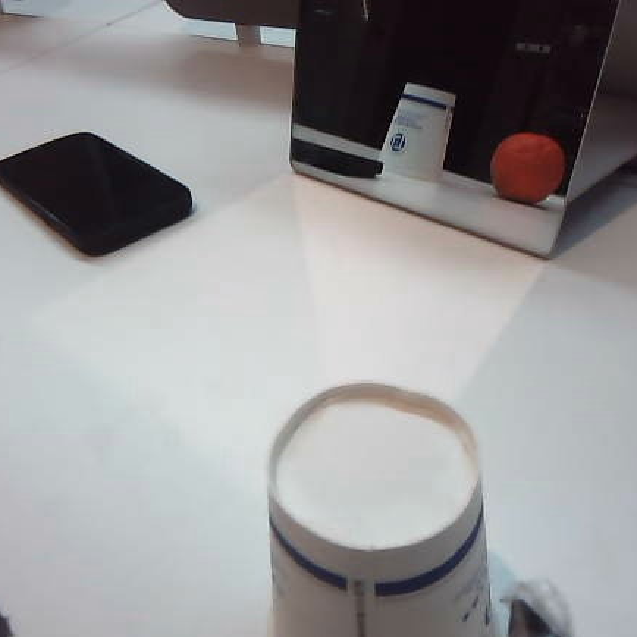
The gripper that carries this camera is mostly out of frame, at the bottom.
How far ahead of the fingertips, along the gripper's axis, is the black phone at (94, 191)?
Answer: 0.368 m
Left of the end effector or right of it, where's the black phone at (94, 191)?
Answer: Left
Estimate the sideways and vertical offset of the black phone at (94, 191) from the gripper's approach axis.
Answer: 0.150 m left, then 0.060 m down
